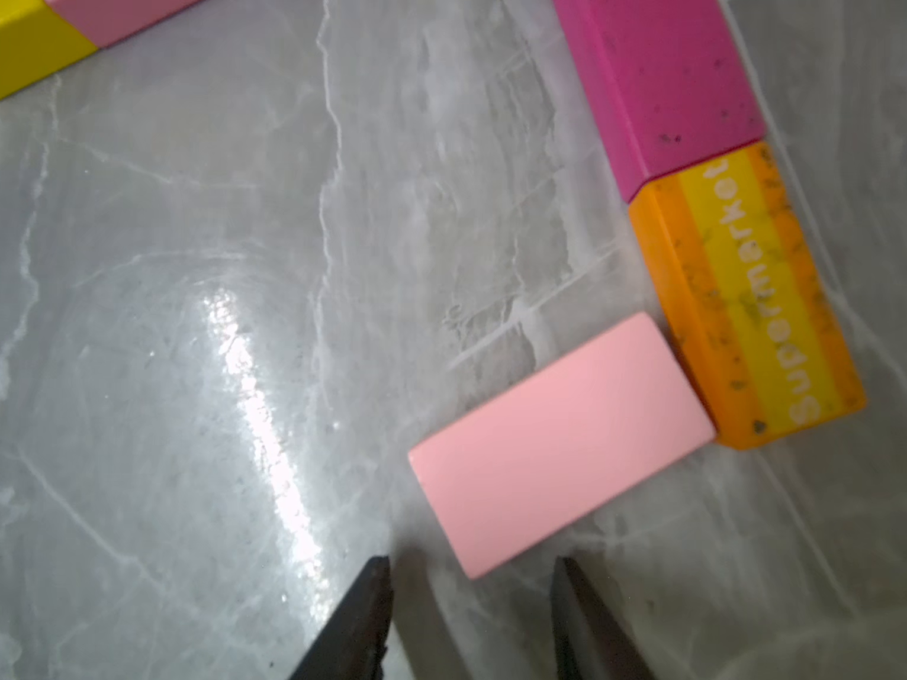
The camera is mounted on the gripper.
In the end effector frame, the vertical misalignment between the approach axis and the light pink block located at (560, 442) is 3.4 cm up.
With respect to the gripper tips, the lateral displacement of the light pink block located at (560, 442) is 1.9 cm to the right.
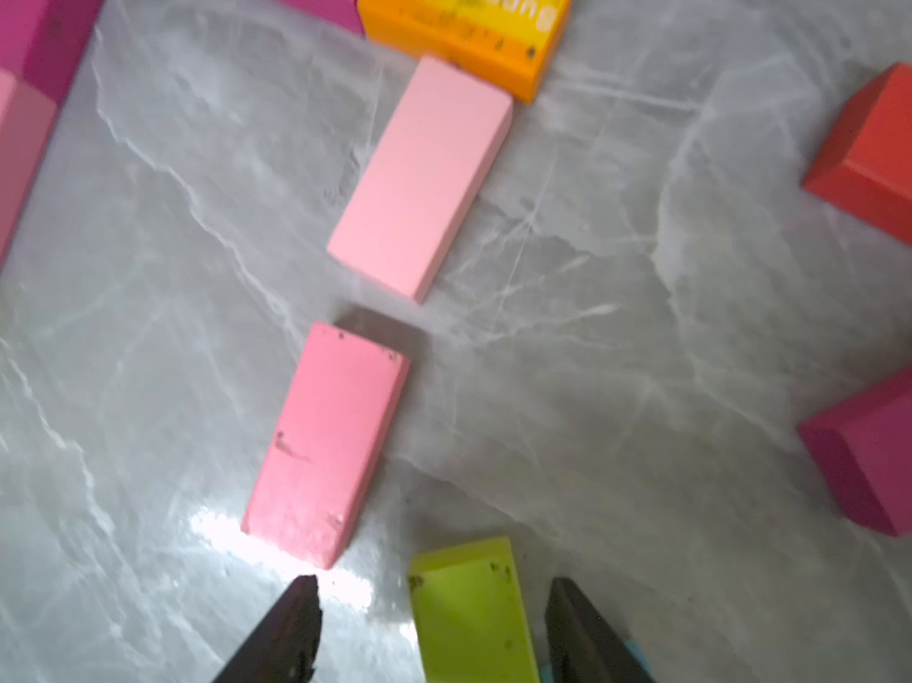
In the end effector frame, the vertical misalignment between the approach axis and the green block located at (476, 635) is 2.1 cm down.
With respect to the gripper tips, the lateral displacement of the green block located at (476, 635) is 1.1 cm to the right.
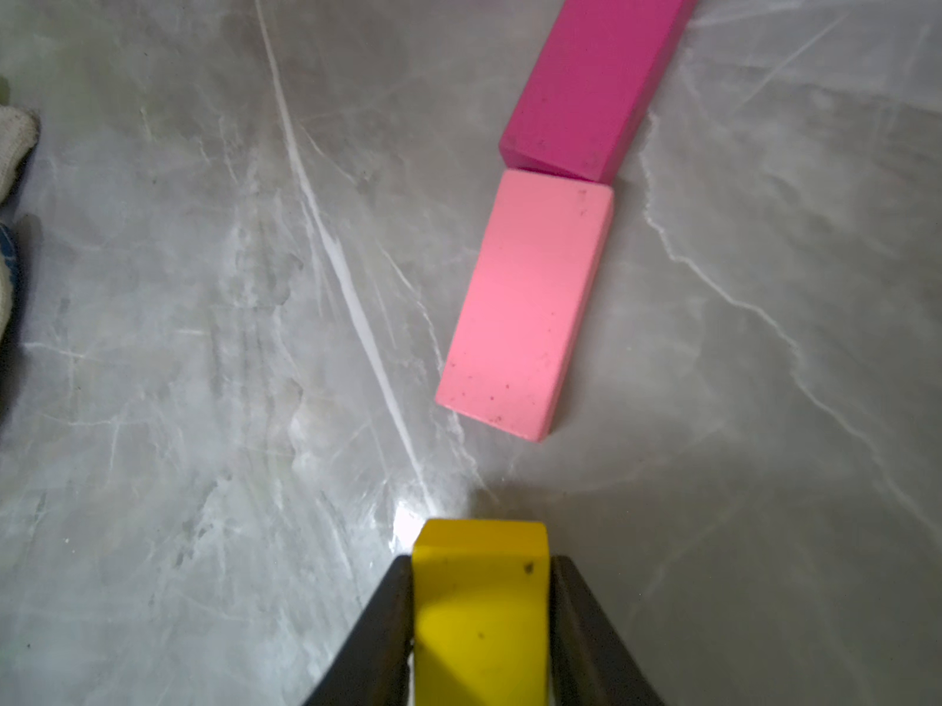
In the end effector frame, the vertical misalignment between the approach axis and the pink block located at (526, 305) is 5.4 cm up.
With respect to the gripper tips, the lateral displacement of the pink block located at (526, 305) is 1.0 cm to the right.
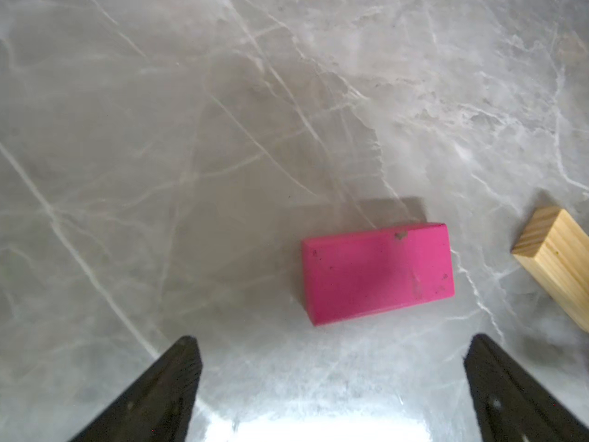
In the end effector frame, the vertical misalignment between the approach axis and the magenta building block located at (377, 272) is 0.4 cm up.
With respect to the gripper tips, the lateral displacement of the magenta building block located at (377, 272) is 1.8 cm to the right.
